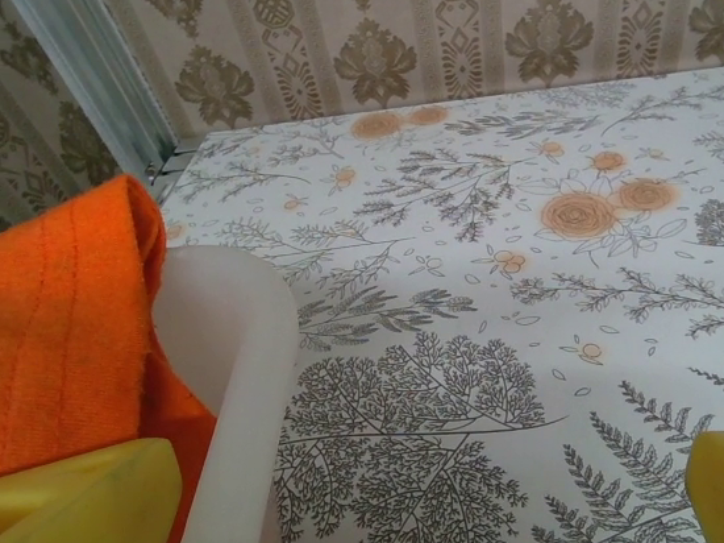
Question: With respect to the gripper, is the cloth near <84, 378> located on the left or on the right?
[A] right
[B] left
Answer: [B] left

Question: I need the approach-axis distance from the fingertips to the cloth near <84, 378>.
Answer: 0.6 centimetres

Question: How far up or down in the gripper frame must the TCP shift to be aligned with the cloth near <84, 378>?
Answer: up 1.3 centimetres

